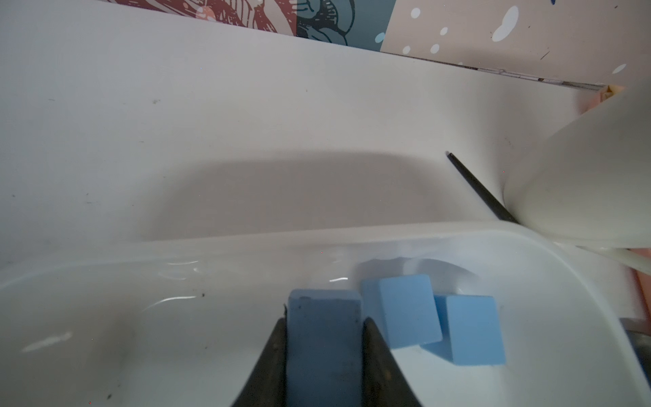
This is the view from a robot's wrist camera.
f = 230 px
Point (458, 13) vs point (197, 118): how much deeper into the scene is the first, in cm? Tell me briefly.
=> By about 4.8 cm.
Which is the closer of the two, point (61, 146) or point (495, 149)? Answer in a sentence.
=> Point (61, 146) is the nearer one.
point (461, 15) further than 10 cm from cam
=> yes
